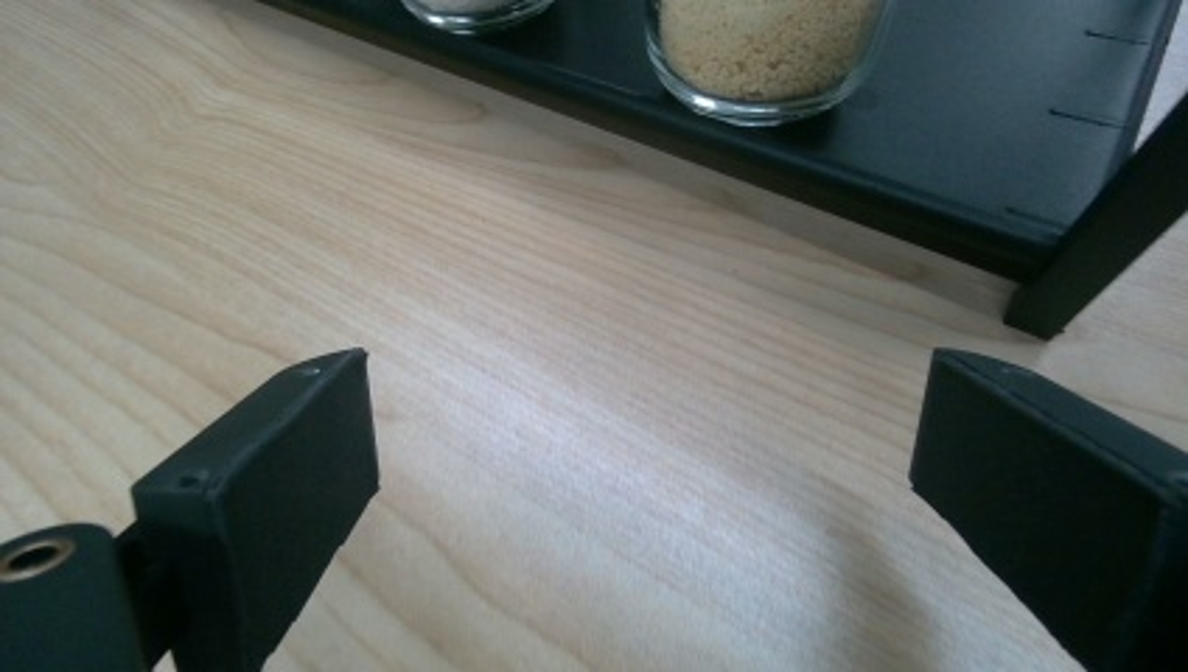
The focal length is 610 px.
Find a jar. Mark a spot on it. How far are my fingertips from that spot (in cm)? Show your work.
Where the fingertips would meet: pixel (641, 371), depth ≈ 11.2 cm
Jar: pixel (760, 63), depth ≈ 13.9 cm
Forward = object depth − fingertip depth = 13.9 − 11.2 = 2.7 cm
Right of the fingertips ≈ 3.0 cm
Down from the fingertips ≈ -6.9 cm
Total distance = √(forward² + right² + down²) = √(2.7² + 3.0² + (-6.9)²) = 8.0 cm
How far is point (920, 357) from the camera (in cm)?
13.2
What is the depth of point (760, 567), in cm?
11.1
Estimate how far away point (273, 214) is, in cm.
17.3
